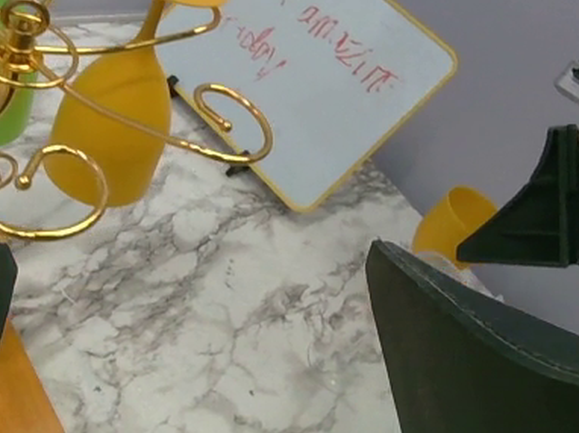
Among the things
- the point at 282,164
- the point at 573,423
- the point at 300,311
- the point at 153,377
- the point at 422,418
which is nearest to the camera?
the point at 573,423

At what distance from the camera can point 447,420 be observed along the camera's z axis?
10.6 centimetres

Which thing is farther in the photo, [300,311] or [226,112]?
[226,112]

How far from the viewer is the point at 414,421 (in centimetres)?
12.3

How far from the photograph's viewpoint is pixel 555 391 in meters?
0.07

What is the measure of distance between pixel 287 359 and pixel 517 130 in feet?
1.56

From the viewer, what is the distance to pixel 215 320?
624 mm

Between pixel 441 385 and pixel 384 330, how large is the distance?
3.5 centimetres

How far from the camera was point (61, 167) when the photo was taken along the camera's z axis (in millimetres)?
392

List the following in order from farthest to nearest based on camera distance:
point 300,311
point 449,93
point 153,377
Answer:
point 449,93 → point 300,311 → point 153,377

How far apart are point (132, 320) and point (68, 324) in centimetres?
6.3

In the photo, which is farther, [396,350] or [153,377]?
[153,377]

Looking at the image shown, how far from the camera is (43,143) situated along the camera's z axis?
64.9cm

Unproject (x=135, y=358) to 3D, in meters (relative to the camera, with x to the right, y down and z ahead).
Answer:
(-0.144, 0.132, 0.550)

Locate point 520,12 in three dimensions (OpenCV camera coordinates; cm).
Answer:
(30.7, -27.3, 81.6)

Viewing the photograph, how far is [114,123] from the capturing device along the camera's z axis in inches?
14.41

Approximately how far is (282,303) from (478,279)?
37.5cm

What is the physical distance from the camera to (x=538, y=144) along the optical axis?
855 millimetres

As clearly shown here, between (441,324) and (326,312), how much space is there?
615 mm

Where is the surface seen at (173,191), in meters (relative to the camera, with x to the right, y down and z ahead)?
(-0.141, -0.030, 0.708)

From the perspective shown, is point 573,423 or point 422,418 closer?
point 573,423

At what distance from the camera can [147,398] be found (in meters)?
0.53

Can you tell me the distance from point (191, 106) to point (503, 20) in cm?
44.2
